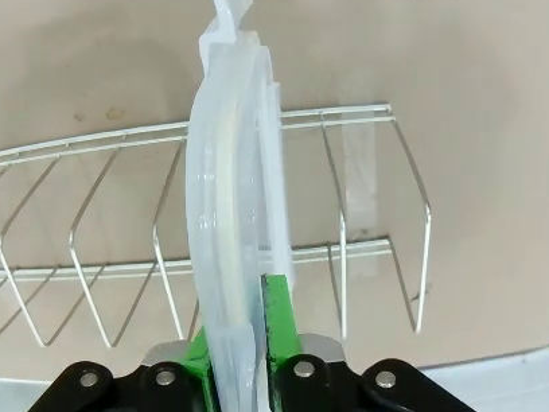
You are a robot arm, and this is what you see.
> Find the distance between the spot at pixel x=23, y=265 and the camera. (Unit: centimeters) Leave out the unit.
31.9
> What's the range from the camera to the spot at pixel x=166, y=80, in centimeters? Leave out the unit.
25.6
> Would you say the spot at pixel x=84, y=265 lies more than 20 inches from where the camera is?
no
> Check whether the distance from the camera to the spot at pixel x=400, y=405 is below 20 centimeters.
yes
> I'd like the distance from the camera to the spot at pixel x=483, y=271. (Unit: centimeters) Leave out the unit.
31.1
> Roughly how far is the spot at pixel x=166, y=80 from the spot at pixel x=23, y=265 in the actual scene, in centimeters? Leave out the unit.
17.6
